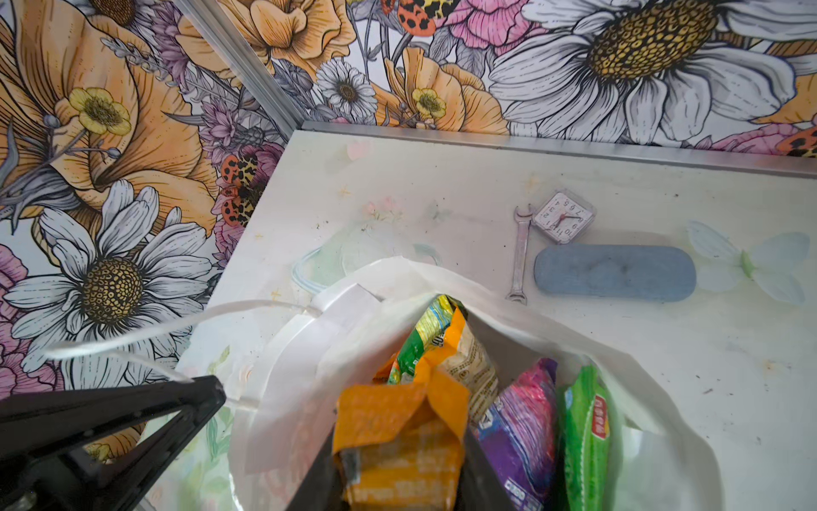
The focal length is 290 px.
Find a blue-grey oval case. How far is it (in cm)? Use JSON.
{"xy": [636, 272], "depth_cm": 32.4}
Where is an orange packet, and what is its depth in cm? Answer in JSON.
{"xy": [398, 451], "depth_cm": 6.4}
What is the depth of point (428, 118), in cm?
53.4
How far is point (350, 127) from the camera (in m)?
0.615
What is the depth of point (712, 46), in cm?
29.4
